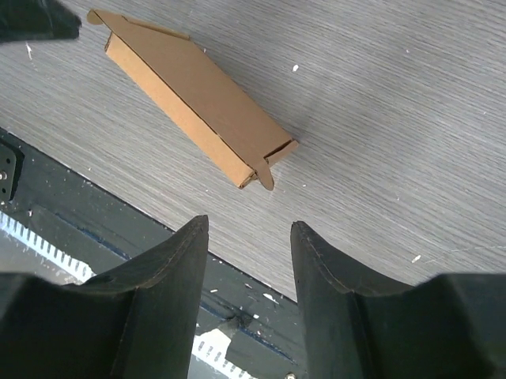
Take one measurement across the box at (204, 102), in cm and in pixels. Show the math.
Actual size ≈ 13.3 cm
Endpoints: (116, 13), (269, 167)
Size in the image = √((269 − 116)² + (167 − 13)²) = 217 px
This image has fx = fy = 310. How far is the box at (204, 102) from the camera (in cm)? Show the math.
Depth = focal length × actual size / size in the image = 310 × 13.3 / 217 = 19.0 cm
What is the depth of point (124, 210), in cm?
33.2
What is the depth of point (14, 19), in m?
0.141
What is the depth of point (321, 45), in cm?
23.8
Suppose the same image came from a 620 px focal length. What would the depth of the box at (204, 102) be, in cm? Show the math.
Depth = focal length × actual size / size in the image = 620 × 13.3 / 217 = 38.0 cm
